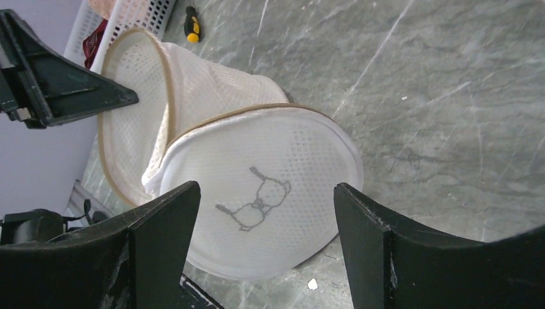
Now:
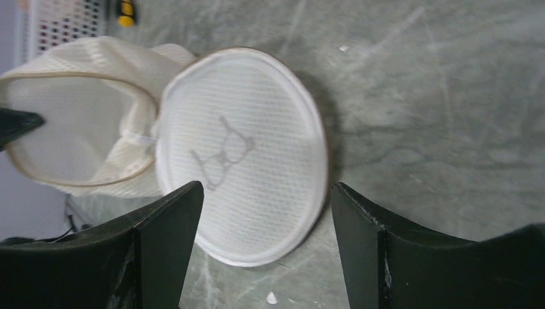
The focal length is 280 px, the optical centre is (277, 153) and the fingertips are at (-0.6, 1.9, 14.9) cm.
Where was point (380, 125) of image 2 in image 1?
[428, 156]
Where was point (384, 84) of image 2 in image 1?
[433, 128]
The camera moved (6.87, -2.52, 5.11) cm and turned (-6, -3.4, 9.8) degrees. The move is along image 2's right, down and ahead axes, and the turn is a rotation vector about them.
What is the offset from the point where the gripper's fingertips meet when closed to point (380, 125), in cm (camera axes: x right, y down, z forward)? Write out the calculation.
Match in image 1: (428, 156)
Lens distortion: small
Corrected for the turn = (428, 156) rotated by (6, 3.4, -9.8) degrees = (447, 98)
Parallax in x = 447 - 380 = 67 px
Pixels from centre = 447 - 277 = 170 px
Depth = (focal length · move right - pixels from centre · move ahead) / parallax = (280 · 6.87 - 170 · 5.11) / 67 = (1923.6 - 868.7) / 67 = 1054.9 / 67 = 15.7 cm
Right of the camera = (x - centre x) · depth / focal length = (380 - 277) · 15.7 / 280 = 5.8 cm
Down from the camera = (y - centre y) · depth / focal length = (125 - 153) · 15.7 / 280 = -1.6 cm
Offset = (right, down, depth) - fingertips = (5.8, -1.6, 15.7) - (-0.6, 1.9, 14.9) = (6.4, -3.5, 0.8) cm
Would closing now pinch that exact spot? no
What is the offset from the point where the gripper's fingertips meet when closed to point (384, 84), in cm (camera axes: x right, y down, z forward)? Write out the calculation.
Match in image 1: (433, 128)
Lens distortion: small
Corrected for the turn = (433, 128) rotated by (6, 3.4, -9.8) degrees = (449, 67)
Parallax in x = 449 - 384 = 65 px
Pixels from centre = 449 - 277 = 172 px
Depth = (focal length · move right - pixels from centre · move ahead) / parallax = (280 · 6.87 - 172 · 5.11) / 65 = (1923.6 - 878.92) / 65 = 1044.68 / 65 = 16.1 cm
Right of the camera = (x - centre x) · depth / focal length = (384 - 277) · 16.1 / 280 = 6.2 cm
Down from the camera = (y - centre y) · depth / focal length = (84 - 153) · 16.1 / 280 = -4.0 cm
Offset = (right, down, depth) - fingertips = (6.2, -4.0, 16.1) - (-0.6, 1.9, 14.9) = (6.8, -5.9, 1.2) cm
Would closing now pinch that exact spot? no
